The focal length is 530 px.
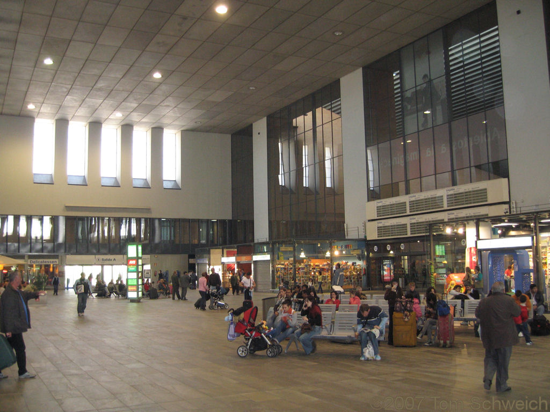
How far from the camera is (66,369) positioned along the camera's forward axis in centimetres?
877

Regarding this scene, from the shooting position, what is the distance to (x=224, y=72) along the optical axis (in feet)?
95.0

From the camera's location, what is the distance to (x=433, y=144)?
24.7 metres

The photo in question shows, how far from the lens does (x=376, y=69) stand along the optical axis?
1118 inches

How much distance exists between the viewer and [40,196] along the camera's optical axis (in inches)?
1452

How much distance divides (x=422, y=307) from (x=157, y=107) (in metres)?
26.4

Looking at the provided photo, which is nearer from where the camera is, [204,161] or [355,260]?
[355,260]

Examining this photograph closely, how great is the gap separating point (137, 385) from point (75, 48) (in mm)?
21576

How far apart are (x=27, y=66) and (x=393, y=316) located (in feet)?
78.9

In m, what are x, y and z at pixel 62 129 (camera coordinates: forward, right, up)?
(37.41, -14.87, 5.40)

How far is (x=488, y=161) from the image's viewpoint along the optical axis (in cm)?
2205

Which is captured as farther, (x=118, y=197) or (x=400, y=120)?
(x=118, y=197)

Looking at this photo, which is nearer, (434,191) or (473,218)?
(473,218)

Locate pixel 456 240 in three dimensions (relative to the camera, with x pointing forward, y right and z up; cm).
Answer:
(1888, 642, -121)

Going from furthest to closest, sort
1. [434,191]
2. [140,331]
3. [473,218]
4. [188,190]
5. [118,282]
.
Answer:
1. [188,190]
2. [118,282]
3. [434,191]
4. [473,218]
5. [140,331]

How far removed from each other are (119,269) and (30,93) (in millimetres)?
15065

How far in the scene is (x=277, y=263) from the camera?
2891 cm

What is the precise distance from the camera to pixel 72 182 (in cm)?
3812

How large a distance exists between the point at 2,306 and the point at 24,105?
1153 inches

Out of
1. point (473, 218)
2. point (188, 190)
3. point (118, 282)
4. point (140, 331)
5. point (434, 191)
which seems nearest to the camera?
point (140, 331)

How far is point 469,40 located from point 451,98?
2.53 meters

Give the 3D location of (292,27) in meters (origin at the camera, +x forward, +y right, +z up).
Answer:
(23.64, 0.77, 7.90)

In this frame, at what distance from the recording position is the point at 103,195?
38.9 metres
